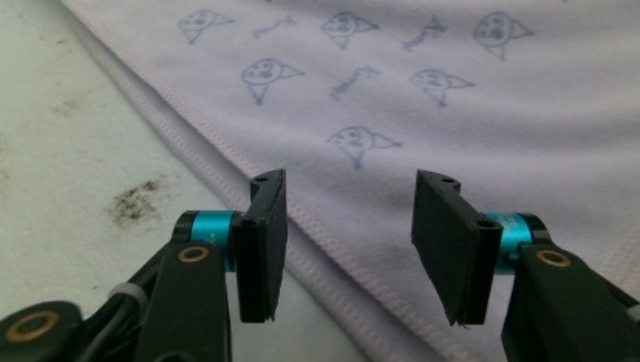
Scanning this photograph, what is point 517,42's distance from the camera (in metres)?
0.179

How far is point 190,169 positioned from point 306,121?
56mm

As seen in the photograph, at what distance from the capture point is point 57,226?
0.131 meters

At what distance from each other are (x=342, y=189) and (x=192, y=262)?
0.252 ft

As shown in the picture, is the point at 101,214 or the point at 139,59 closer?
the point at 101,214

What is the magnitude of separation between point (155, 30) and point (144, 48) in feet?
0.054

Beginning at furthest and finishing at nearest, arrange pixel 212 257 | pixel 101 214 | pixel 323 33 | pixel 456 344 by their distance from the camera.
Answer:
pixel 323 33
pixel 101 214
pixel 456 344
pixel 212 257

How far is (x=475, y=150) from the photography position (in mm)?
139

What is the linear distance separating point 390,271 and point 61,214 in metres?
0.131

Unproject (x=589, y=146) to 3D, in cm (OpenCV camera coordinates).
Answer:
(11.9, -1.5, 14.7)

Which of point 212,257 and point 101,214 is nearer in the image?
point 212,257

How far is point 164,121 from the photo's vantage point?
158mm

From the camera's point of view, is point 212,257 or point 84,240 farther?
point 84,240

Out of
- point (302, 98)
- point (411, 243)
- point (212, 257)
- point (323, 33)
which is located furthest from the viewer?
point (323, 33)

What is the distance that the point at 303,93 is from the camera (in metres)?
0.166

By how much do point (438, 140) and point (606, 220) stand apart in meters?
0.070

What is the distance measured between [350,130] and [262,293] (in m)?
0.095

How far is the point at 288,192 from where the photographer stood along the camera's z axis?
0.136m

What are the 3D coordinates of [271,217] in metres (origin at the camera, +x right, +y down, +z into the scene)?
(-0.011, 0.008, 0.076)

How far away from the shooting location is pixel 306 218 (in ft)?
0.429

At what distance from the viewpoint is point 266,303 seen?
75 mm

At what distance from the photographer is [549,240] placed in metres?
0.076

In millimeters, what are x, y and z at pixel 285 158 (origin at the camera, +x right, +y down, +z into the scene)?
(-15, -10, 146)
